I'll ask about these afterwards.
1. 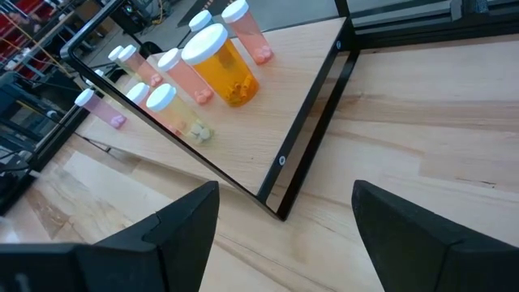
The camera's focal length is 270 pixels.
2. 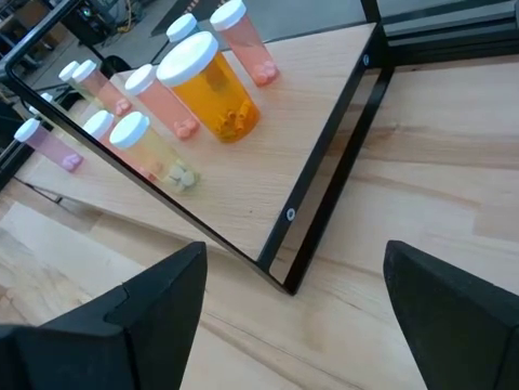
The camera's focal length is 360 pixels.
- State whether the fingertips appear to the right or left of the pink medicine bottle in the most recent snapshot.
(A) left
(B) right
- B
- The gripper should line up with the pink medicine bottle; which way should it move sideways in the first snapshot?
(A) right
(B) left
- B
